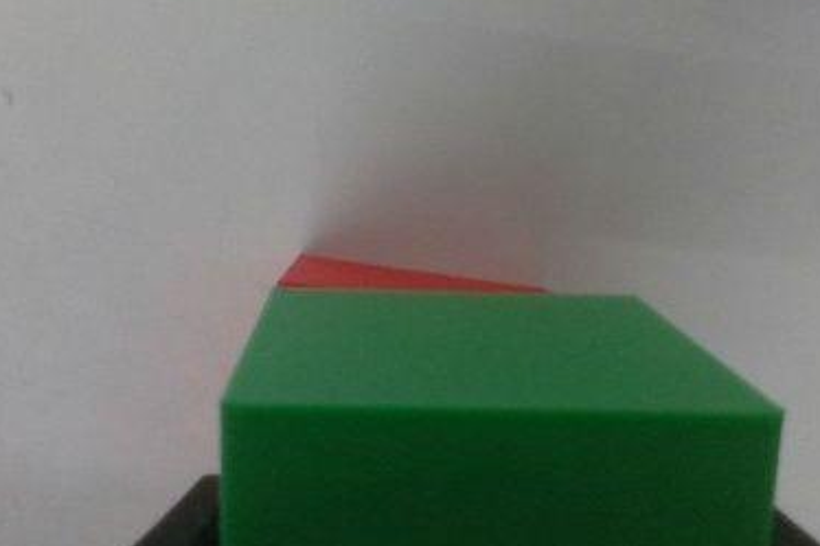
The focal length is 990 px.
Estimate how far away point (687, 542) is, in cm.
10.4
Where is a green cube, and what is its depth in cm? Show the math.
Pixel: (496, 470)
Edge pixels: (222, 473), (775, 473)
Apparent size = 775 - 222 = 553 px
Real size: about 5.7 cm
Depth = focal length * real size / apparent size = 990 * 5.7 / 553 = 10.2 cm
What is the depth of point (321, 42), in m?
0.19
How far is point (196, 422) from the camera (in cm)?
19.7
